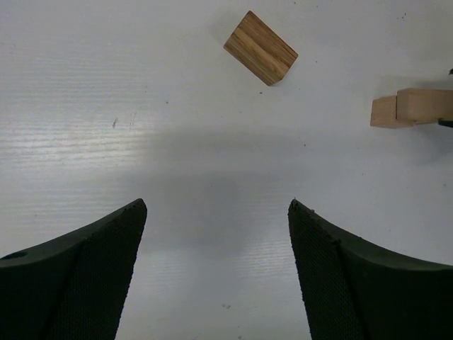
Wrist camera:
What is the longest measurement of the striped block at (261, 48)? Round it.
It comes to about 0.06 meters.

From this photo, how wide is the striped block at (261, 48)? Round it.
0.04 meters

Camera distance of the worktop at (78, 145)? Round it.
Estimated at 0.24 meters.

